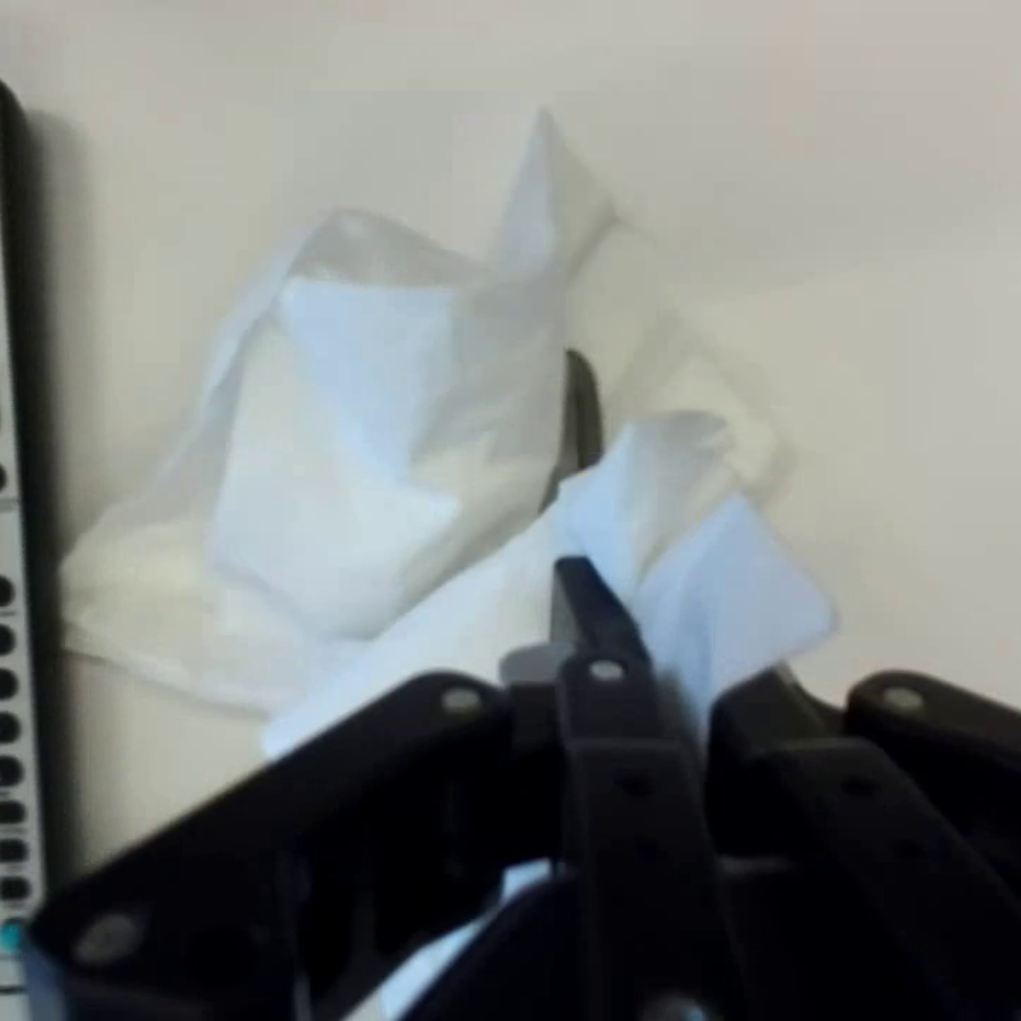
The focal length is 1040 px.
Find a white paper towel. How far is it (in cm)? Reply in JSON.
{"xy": [353, 477], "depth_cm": 19.4}
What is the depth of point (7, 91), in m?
0.223
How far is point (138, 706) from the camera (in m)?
0.246
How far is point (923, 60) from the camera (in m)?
0.213
